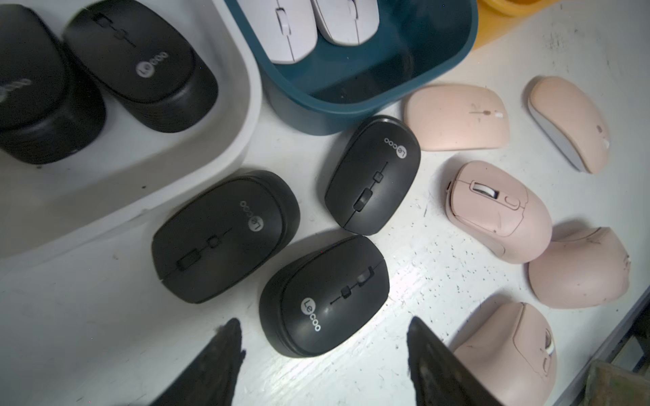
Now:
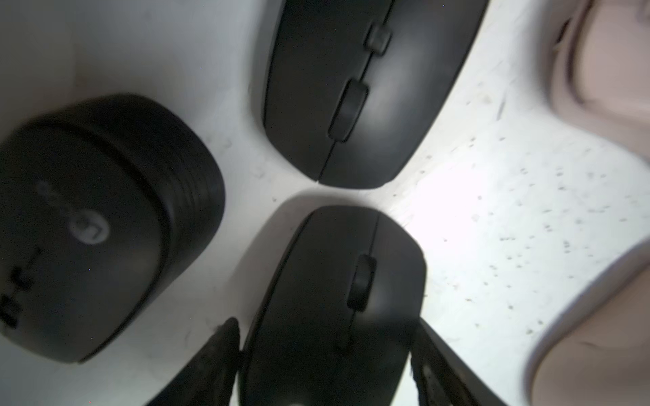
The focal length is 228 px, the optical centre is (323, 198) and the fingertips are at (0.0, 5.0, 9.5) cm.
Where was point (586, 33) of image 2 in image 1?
[453, 189]
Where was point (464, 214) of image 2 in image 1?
[408, 260]
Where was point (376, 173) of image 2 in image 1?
[370, 228]
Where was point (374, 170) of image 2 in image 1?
[369, 227]
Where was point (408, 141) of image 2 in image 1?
[385, 217]
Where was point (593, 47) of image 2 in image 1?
[456, 195]
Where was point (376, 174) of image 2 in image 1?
[369, 228]
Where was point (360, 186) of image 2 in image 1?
[362, 233]
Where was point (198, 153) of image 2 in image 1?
[295, 201]
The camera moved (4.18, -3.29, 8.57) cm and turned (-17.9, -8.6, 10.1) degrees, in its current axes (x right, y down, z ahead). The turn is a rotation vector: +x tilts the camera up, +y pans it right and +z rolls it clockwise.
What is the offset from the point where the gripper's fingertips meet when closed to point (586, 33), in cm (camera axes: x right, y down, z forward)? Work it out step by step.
Match in image 1: (453, 189)
Lens distortion: small
Corrected for the turn = (453, 189) rotated by (17.9, 8.6, -10.1) degrees = (506, 77)
Shift in x = 506 − 586 = -80 px
Pixels from centre = 506 − 323 = 183 px
Depth = (focal length × move right − pixels from centre × move ahead) / shift = (228 × 4.18 − 183 × 8.57) / (-80) = (953.04 − 1568.31) / (-80) = -615.27 / (-80) = 7.7 cm
Right of the camera ≈ 9.0 cm
Down from the camera ≈ -5.2 cm
Offset = (right, down, depth) − fingertips = (9.0, -5.2, 7.7) − (0.0, 5.0, 9.5) = (9.0, -10.2, -1.8) cm
If I closed now, would that point be between the fingertips? no
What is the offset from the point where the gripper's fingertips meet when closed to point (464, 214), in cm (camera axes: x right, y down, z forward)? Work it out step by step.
Match in image 1: (408, 260)
Lens distortion: small, but non-square pixels can throw off triangulation
Depth ≈ 10.2 cm
Right of the camera = (x − centre x) × depth / focal length = (464 − 323) × 10.2 / 228 = 6.3 cm
Down from the camera = (y − centre y) × depth / focal length = (214 − 198) × 10.2 / 228 = 0.7 cm
Offset = (right, down, depth) − fingertips = (6.3, 0.7, 10.2) − (0.0, 5.0, 9.5) = (6.3, -4.3, 0.7) cm
If I closed now, would that point be between the fingertips? no
